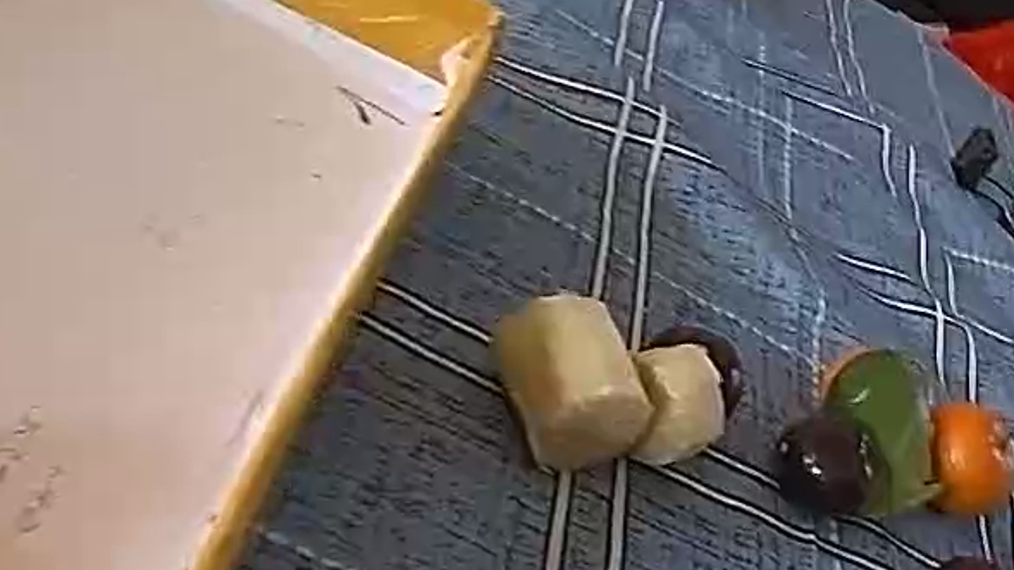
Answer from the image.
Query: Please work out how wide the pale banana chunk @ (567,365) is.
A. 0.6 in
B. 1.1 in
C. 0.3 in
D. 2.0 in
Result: B
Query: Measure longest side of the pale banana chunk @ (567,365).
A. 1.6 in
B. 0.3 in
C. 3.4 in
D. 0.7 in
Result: A
